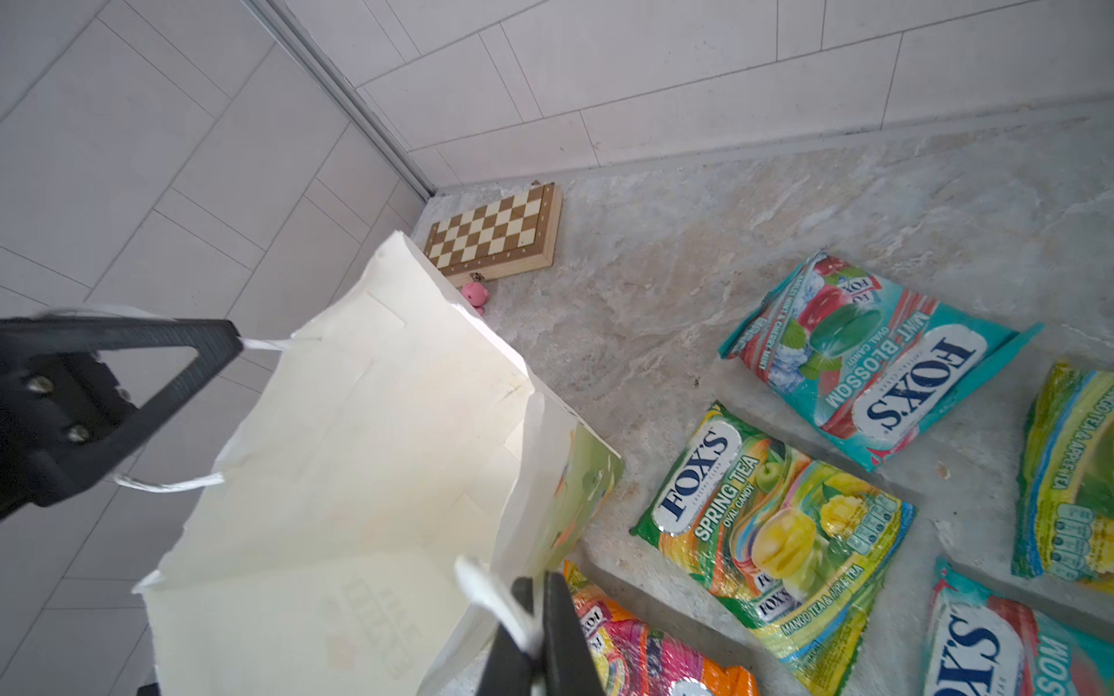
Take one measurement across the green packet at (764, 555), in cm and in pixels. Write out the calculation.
Physical span ≈ 12.0 cm
Edge pixels: (734, 613), (815, 460)
Span in pixels = √((815 - 734)² + (613 - 460)²) = 173 px
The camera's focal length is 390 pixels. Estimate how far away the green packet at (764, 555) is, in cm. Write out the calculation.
Depth = focal length · physical span / span in pixels = 390 · 12.0 / 173 = 27.1 cm
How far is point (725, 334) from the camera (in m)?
0.386
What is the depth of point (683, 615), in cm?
31.4
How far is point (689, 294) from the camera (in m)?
0.422
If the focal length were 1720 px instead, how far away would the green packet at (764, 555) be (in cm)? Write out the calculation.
Depth = focal length · physical span / span in pixels = 1720 · 12.0 / 173 = 119.3 cm
